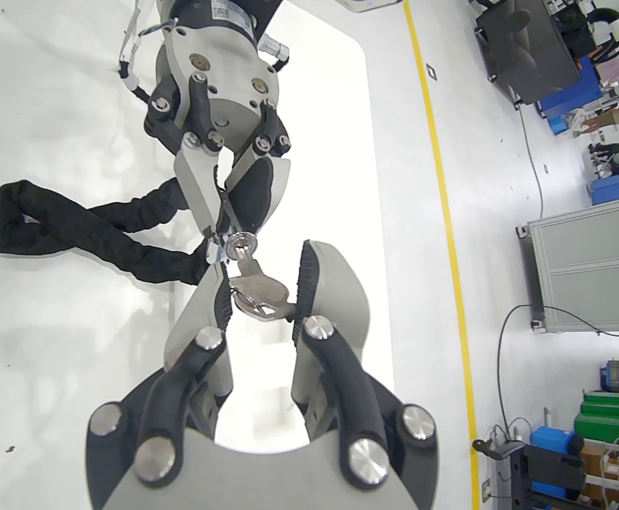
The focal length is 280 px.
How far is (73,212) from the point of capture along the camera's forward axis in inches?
8.65

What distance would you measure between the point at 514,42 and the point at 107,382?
155.97 inches

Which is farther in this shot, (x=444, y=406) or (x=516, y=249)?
(x=516, y=249)

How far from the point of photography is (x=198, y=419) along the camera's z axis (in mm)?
68

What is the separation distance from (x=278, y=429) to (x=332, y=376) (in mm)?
276

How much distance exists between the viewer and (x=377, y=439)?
6.4 cm

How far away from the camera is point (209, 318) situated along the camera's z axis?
0.302ft

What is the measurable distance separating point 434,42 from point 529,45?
3.651ft

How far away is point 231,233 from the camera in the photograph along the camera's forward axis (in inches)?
5.99

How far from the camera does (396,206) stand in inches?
61.97

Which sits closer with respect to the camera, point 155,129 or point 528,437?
point 155,129

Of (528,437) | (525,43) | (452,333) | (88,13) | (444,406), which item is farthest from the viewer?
(525,43)

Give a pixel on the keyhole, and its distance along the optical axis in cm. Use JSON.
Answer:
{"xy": [240, 241], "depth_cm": 14.5}

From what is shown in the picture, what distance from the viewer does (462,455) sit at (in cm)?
157.7

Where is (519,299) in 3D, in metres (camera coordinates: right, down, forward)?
(1.677, 0.357, 2.372)

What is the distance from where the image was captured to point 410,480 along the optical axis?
0.06m

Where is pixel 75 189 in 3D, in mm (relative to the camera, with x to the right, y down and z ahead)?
(-232, -66, 248)

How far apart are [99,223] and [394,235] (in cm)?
142.9
